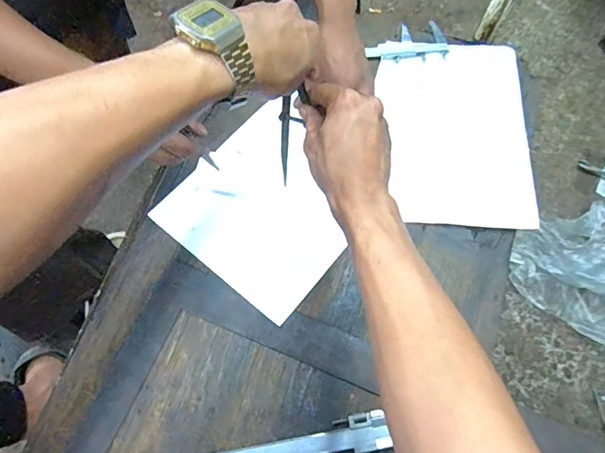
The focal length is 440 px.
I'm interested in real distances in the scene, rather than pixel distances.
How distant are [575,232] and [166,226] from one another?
0.794 meters

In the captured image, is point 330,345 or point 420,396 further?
point 330,345

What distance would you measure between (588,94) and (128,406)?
120.3 cm

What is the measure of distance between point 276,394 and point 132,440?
161mm

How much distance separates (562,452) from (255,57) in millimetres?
521

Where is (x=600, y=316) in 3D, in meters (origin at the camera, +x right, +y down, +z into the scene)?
(0.589, 0.177, 0.881)

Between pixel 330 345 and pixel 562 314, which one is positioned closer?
pixel 330 345

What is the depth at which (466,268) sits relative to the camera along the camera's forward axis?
1.881ft

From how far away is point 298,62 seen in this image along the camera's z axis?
1.044ft

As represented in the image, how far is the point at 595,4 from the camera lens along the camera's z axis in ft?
3.807

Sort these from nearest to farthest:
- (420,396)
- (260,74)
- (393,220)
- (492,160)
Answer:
(420,396) < (260,74) < (393,220) < (492,160)

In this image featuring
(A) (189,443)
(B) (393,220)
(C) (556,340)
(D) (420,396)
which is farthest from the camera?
(C) (556,340)

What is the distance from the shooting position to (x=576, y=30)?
118.8cm

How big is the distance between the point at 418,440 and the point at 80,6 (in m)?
0.664

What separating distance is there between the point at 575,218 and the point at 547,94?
0.345 meters

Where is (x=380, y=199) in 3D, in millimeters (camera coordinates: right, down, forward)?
(62, -22, 355)

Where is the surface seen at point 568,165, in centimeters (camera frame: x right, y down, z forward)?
(60.8, -14.0, 102.1)

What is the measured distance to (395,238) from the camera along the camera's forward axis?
0.321m

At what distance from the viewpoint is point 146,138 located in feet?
0.769

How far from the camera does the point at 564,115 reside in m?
1.064

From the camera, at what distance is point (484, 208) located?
598 mm

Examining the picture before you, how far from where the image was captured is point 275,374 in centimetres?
50.9

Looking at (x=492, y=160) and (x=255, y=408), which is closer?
(x=255, y=408)
